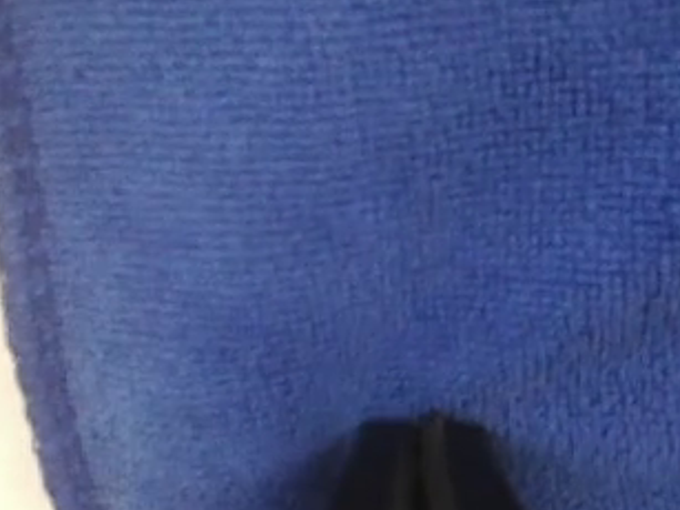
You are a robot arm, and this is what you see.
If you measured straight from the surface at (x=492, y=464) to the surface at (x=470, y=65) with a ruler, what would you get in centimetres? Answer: 3.8 centimetres
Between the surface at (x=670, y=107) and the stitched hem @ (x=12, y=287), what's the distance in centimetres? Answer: 7.0 centimetres
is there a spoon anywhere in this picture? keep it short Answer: no, no spoon
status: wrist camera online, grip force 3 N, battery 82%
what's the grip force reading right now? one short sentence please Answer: the grip force is 3 N.
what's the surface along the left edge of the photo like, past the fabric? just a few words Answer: pale, off-white surface
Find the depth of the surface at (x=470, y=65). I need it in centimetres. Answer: 9.9 centimetres
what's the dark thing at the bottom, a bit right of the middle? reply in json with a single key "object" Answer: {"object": "gripper tip"}
